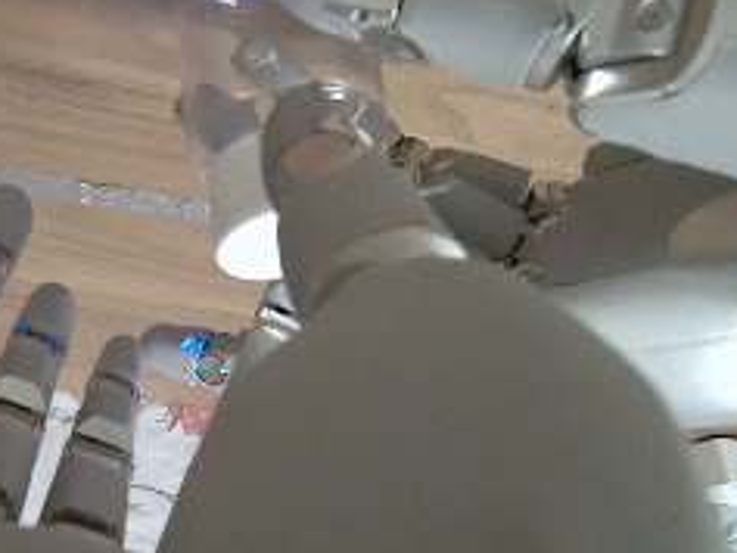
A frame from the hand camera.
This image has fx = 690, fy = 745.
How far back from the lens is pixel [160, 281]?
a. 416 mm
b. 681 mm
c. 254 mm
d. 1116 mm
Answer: a
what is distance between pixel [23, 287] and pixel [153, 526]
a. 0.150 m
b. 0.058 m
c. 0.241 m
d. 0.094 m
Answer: c
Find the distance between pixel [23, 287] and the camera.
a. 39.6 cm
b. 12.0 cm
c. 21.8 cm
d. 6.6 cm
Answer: a
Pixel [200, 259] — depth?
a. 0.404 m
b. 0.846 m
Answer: a
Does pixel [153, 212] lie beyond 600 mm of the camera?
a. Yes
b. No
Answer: b
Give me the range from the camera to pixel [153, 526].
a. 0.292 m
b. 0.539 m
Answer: b
